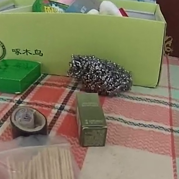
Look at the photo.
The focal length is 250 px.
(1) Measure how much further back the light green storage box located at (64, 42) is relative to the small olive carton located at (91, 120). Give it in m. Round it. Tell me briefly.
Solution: Approximately 0.10 metres.
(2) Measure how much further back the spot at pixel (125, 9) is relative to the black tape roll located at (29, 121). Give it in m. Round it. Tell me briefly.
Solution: Approximately 0.22 metres.
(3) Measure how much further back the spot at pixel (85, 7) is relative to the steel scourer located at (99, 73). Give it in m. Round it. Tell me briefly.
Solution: Approximately 0.10 metres.
